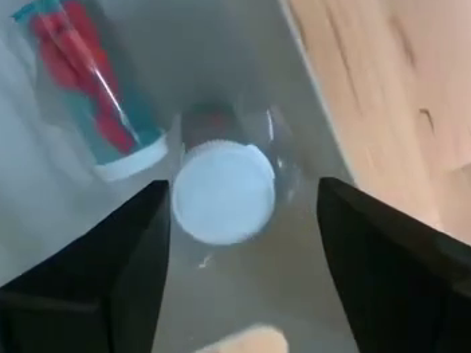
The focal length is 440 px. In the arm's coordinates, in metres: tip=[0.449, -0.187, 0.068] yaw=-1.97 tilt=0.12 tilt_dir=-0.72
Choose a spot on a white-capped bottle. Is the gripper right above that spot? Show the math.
White-capped bottle: at (224, 191)
Where the gripper would land: (254, 202)
Error right in the picture ≈ -0.008 m
Error up in the picture ≈ 0.003 m
Picture right, in the arm's axes = (cos(yaw), sin(yaw)) = (cos(-1.97), sin(-1.97)) = (-0.389, -0.921)
Picture up, in the arm's axes = (-sin(yaw), cos(yaw)) = (0.921, -0.389)
Move = error right × picture right + error up × picture up = -0.008 × (-0.389, -0.921) + 0.003 × (0.921, -0.389) = (0.006, 0.006) m
Target = tip + move = (0.449, -0.187) + (0.006, 0.006) = (0.455, -0.181) m
Length of the move = √(0.006² + 0.006²) = 0.008 m
Lined up (within 0.02 m)? 0.008 < 0.02, so yes
